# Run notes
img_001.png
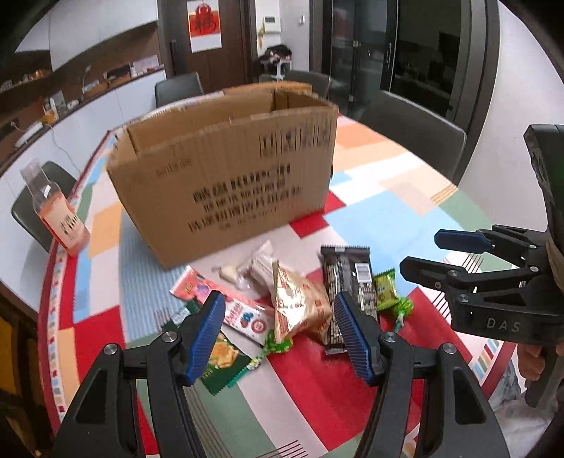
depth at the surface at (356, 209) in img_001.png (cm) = 31
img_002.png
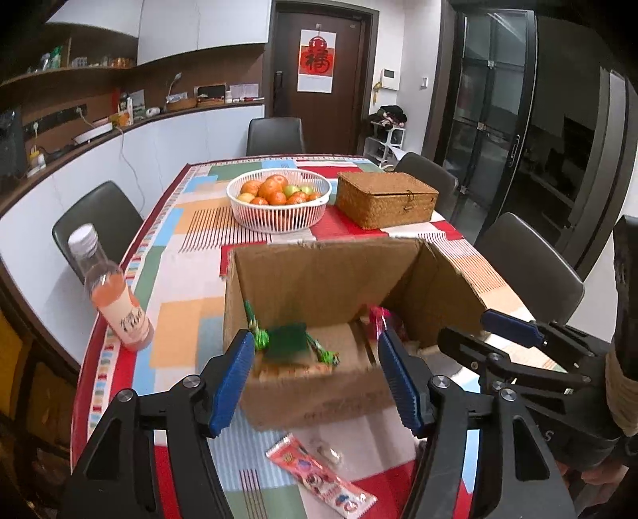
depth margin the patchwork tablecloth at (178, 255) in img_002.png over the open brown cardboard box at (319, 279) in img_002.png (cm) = 17
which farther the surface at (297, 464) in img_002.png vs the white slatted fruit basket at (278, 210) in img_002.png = white slatted fruit basket at (278, 210) in img_002.png
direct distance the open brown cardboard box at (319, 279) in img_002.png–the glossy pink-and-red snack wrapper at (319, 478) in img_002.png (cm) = 23
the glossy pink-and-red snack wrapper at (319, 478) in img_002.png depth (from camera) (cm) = 19
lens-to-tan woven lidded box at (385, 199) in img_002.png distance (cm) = 53
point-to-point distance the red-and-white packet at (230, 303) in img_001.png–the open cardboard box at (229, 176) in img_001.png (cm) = 13
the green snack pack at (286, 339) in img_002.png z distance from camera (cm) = 31
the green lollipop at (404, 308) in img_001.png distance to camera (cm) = 19
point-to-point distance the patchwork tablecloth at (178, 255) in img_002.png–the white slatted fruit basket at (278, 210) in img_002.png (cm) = 23
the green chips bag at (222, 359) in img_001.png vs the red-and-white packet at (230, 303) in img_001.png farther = red-and-white packet
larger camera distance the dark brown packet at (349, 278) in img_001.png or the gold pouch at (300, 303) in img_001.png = dark brown packet
